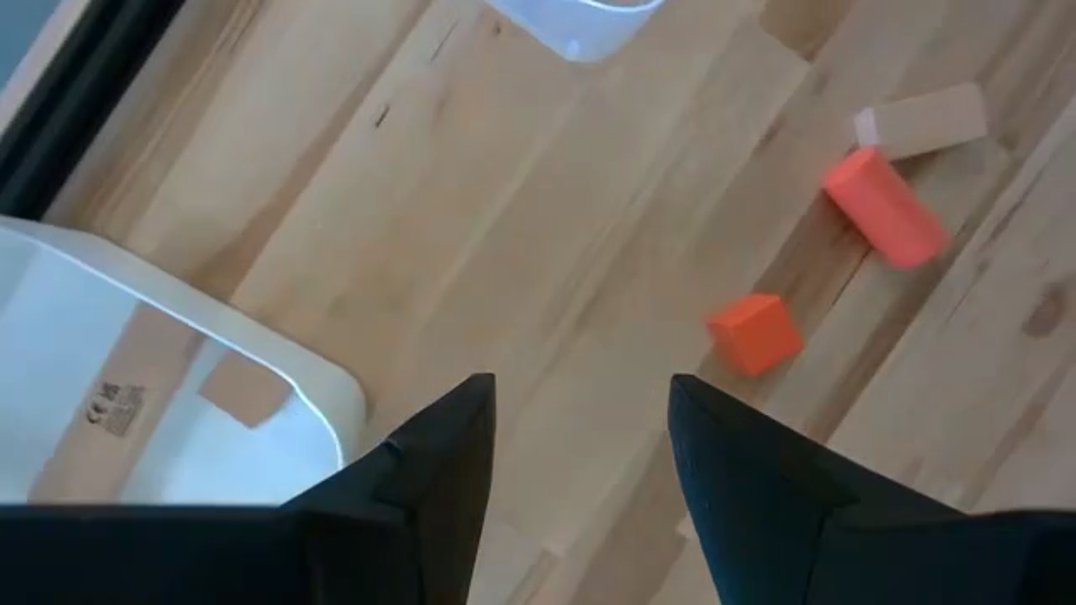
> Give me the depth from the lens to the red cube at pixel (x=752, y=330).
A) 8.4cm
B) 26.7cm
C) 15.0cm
B
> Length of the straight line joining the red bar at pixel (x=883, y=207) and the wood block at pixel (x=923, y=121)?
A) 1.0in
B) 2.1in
B
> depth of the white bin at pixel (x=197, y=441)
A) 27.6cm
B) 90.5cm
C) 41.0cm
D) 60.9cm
A
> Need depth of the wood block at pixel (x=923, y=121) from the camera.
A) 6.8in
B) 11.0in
B
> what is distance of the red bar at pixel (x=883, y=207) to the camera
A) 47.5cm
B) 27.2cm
B
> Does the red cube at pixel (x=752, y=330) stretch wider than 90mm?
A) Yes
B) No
B
